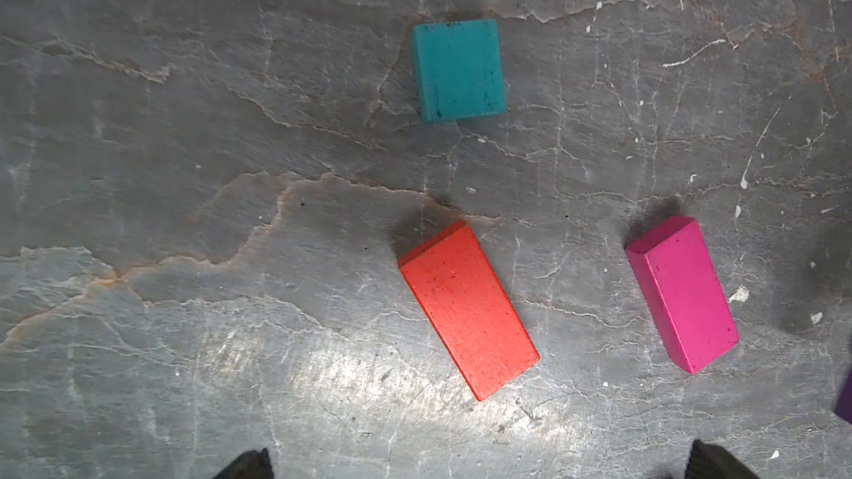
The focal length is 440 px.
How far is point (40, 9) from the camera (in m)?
0.13
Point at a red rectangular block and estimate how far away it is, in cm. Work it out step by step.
Location: (466, 310)
Edges: (430, 240), (512, 379)
Span in pixels = √((512 − 430)² + (379 − 240)²) = 161 px
Real span ≈ 6.1 cm
Distance from the camera = focal length × real span / span in pixels = 440 × 6.1 / 161 = 16.7 cm
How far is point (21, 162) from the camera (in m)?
0.14
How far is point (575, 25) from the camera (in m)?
0.17
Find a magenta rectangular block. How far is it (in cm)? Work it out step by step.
Location: (682, 297)
Edges: (657, 225), (713, 361)
Span in pixels = √((713 − 657)² + (361 − 225)²) = 147 px
Real span ≈ 6.3 cm
Distance from the camera = focal length × real span / span in pixels = 440 × 6.3 / 147 = 18.9 cm
